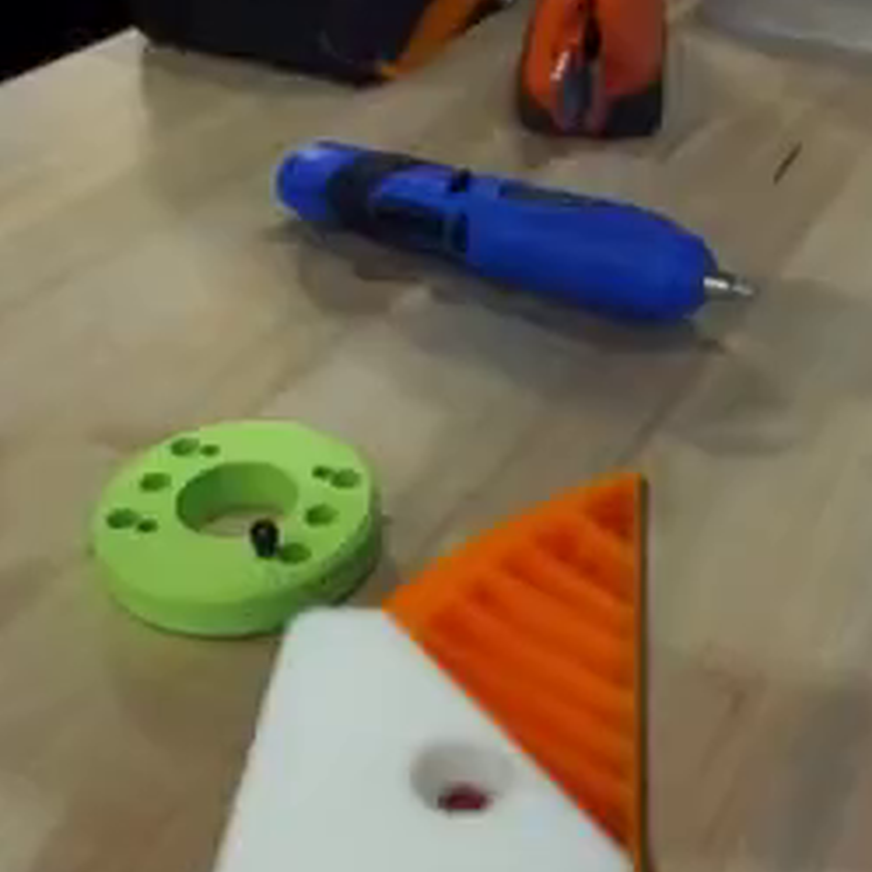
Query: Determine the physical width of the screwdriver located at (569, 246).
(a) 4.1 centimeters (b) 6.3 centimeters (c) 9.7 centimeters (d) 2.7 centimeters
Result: (a) 4.1 centimeters
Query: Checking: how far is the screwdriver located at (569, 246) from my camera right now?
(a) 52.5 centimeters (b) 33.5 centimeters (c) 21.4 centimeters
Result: (a) 52.5 centimeters
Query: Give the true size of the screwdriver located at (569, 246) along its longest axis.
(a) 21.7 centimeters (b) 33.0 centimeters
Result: (a) 21.7 centimeters
